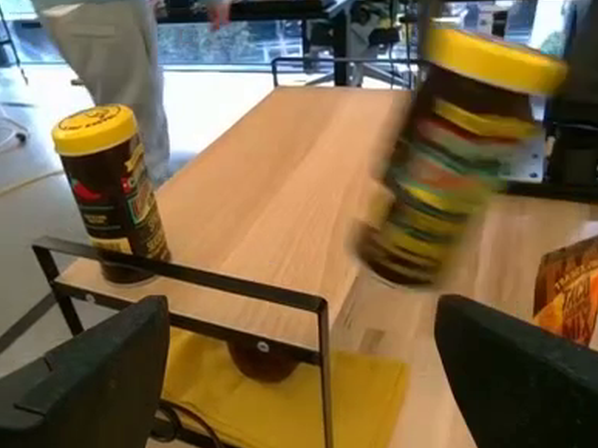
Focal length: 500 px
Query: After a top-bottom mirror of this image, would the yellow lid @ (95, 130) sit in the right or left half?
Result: Left.
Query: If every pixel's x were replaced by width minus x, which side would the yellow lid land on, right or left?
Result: Right.
